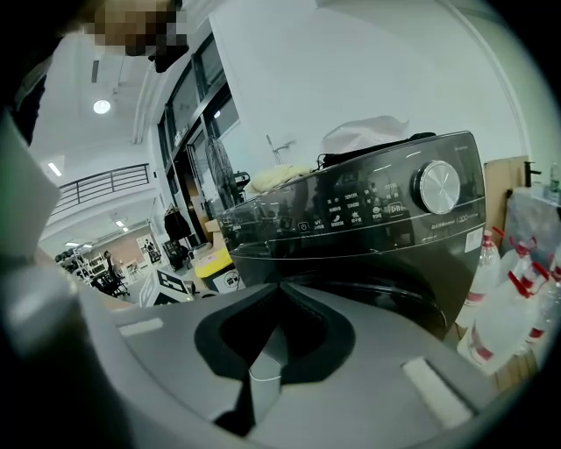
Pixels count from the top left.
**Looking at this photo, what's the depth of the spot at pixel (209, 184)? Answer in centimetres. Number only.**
211.5

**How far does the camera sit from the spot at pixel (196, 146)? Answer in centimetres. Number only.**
202.6

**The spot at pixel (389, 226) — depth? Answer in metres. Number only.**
0.148

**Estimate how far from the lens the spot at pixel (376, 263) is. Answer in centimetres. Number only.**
16.9

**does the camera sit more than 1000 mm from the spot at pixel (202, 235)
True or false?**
True

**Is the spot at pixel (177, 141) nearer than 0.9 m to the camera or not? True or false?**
False

